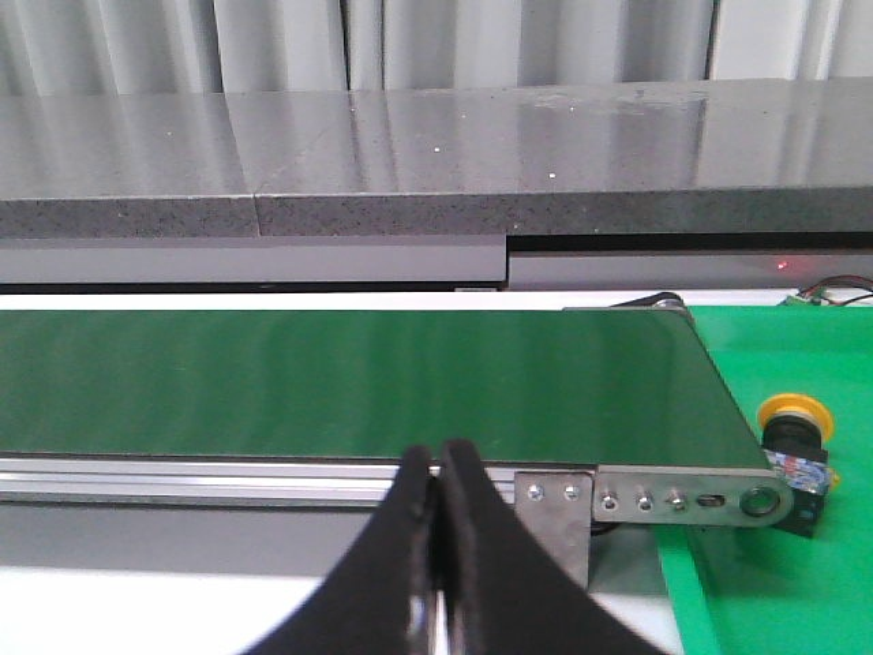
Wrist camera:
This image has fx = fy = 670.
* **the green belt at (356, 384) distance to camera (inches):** 14
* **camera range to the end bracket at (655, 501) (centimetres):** 29
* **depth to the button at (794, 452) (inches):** 14
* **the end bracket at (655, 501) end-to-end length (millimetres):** 83
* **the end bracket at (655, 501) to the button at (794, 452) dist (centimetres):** 11
